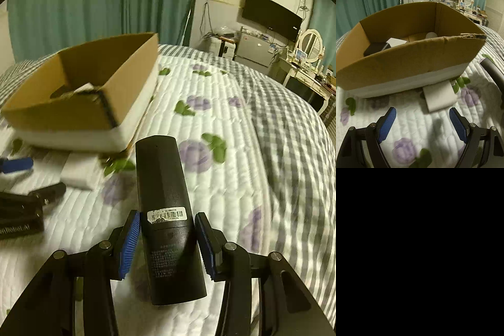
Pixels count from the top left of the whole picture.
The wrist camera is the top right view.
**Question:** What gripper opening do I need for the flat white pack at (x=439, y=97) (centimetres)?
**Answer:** Close to 5.0 centimetres.

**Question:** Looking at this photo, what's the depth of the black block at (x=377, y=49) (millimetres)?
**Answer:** It's 146 millimetres away.

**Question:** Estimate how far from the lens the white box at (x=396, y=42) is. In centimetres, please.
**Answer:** 17.5 centimetres or so.

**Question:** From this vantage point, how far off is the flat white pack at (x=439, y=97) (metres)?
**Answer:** I'd say 0.131 metres.

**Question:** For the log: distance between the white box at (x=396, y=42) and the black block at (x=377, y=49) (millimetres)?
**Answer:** I get 54 millimetres.

